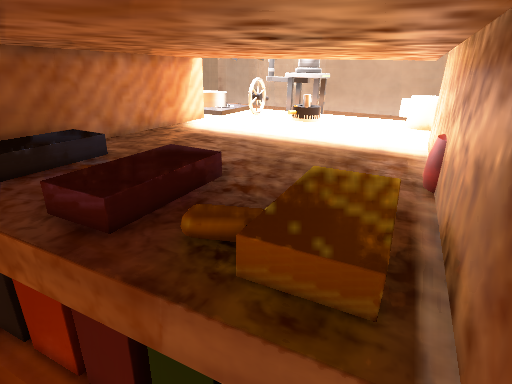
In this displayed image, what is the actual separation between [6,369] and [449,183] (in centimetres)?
67.7

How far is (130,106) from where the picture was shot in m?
0.784

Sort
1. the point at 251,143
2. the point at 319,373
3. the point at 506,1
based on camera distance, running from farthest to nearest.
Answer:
1. the point at 251,143
2. the point at 319,373
3. the point at 506,1

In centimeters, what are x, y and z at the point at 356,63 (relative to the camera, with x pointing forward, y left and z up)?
(720.3, -233.3, 298.2)

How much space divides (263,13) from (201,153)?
32.0 centimetres

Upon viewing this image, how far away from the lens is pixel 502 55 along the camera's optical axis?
0.228 m

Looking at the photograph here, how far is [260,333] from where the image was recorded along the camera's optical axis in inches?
8.05

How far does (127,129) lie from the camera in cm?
78.8

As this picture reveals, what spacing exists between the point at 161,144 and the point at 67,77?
222 mm

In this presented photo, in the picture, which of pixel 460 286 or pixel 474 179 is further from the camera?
pixel 474 179

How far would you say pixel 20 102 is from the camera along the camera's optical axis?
1.843 feet

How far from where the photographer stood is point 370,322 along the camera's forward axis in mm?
216

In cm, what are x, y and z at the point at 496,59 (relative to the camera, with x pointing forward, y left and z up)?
(24.3, -18.8, 10.4)

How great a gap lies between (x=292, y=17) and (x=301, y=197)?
0.586 feet

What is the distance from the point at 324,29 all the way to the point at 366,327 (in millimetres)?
213

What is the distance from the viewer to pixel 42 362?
49.3 cm

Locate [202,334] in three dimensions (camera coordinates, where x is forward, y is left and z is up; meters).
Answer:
(0.225, 0.039, -0.103)

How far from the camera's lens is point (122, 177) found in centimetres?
36.3

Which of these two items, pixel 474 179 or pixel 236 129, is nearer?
pixel 474 179

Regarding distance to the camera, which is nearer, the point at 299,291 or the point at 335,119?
the point at 299,291

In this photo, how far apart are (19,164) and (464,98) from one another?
611 mm

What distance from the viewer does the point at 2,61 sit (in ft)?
1.727

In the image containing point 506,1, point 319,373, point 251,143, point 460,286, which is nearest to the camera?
point 506,1
